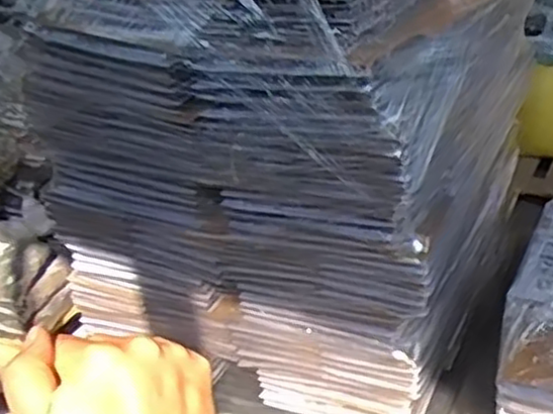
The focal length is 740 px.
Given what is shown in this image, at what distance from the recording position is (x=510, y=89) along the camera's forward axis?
1.87 m

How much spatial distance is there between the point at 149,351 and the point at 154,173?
128.6 cm

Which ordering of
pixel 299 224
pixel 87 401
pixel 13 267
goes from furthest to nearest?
1. pixel 13 267
2. pixel 299 224
3. pixel 87 401

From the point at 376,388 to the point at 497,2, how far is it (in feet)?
3.05

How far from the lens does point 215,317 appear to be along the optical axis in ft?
5.97

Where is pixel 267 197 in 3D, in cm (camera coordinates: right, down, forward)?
(-1.7, -2.0, 155.0)

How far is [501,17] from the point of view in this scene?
5.513 ft

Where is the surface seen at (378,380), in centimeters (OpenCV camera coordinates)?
(23.6, 40.1, 169.0)

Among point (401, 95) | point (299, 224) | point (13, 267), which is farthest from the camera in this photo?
point (13, 267)

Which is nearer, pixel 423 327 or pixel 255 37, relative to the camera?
pixel 255 37

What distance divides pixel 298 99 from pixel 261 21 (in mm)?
171

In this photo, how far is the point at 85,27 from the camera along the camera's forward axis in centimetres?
161.3

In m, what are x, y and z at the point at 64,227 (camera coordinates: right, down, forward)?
(-0.518, 0.051, 1.892)

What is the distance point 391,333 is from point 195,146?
57.4 cm

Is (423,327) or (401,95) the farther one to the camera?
(423,327)

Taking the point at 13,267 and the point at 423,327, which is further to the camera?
the point at 13,267

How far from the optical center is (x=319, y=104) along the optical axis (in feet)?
4.47

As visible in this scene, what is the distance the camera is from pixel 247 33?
1.44m

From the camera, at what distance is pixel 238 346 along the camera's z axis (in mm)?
1832

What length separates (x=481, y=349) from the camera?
202.1cm

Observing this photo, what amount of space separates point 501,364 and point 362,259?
414 mm

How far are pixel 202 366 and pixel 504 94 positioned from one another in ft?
5.19

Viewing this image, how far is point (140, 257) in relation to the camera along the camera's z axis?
1847 millimetres
